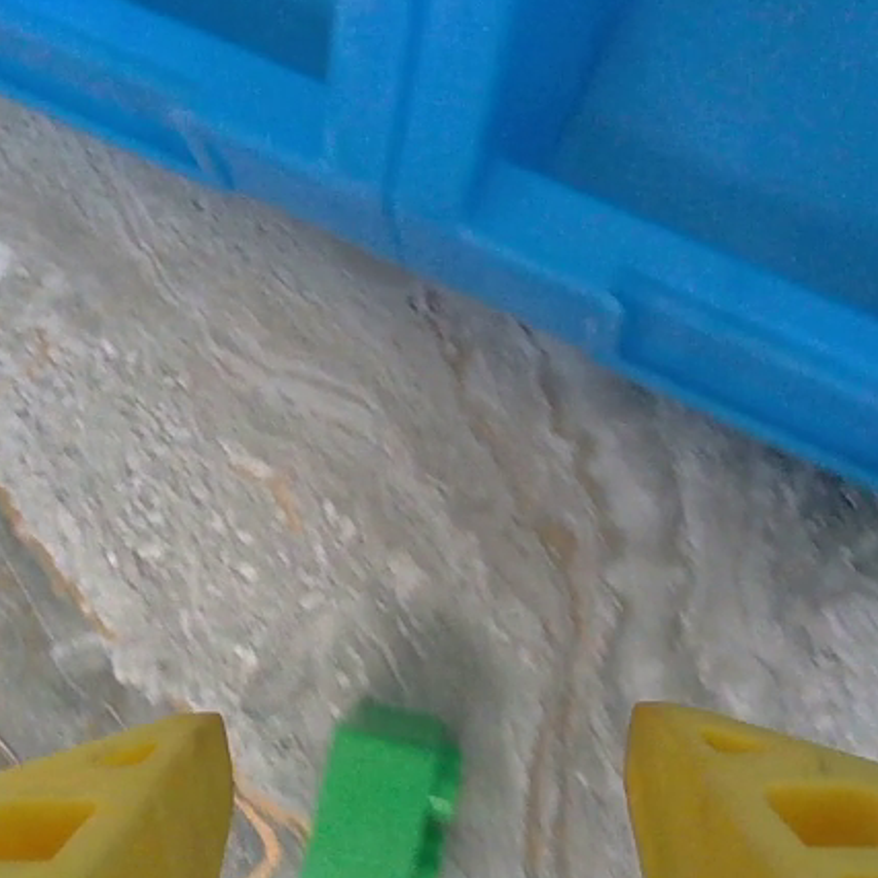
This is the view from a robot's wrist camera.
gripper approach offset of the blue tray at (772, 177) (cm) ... 11.9
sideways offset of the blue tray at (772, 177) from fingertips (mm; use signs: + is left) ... -79
